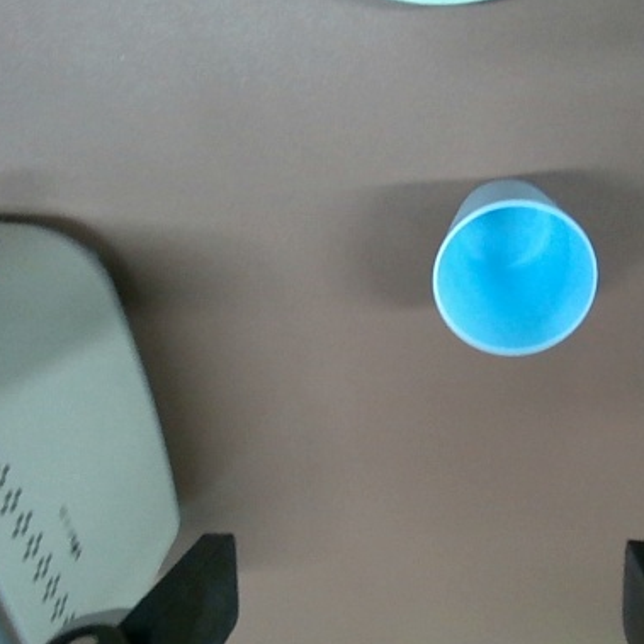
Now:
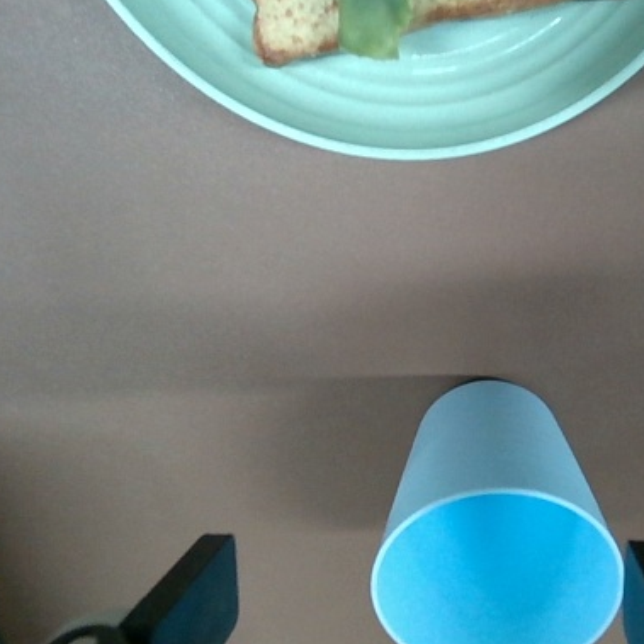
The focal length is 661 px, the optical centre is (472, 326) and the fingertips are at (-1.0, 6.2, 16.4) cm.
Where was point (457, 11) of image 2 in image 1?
out of view
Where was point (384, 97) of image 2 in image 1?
out of view
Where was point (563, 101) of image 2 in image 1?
out of view
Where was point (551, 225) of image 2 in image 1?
[543, 56]
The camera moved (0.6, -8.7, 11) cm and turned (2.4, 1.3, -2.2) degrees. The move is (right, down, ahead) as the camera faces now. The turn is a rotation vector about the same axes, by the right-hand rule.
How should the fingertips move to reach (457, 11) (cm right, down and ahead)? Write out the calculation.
Same point in image 1: out of view, so can't triangulate
Depth ≈ 18.9 cm
Right of the camera = (x − centre x) × depth / focal length = (457 − 472) × 18.9 / 661 = -0.4 cm
Down from the camera = (y − centre y) × depth / focal length = (11 − 326) × 18.9 / 661 = -9.0 cm
Offset = (right, down, depth) − fingertips = (-0.4, -9.0, 18.9) − (-1.0, 6.2, 16.4) = (0.6, -15.2, 2.5) cm
Between the fingers? no
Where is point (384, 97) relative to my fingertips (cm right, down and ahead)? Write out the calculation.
Same point in image 1: out of view, so can't triangulate
Depth ≈ 21.0 cm
Right of the camera = (x − centre x) × depth / focal length = (384 − 472) × 21.0 / 661 = -2.8 cm
Down from the camera = (y − centre y) × depth / focal length = (97 − 326) × 21.0 / 661 = -7.3 cm
Offset = (right, down, depth) − fingertips = (-2.8, -7.3, 21.0) − (-1.0, 6.2, 16.4) = (-1.8, -13.5, 4.6) cm
Between the fingers? no
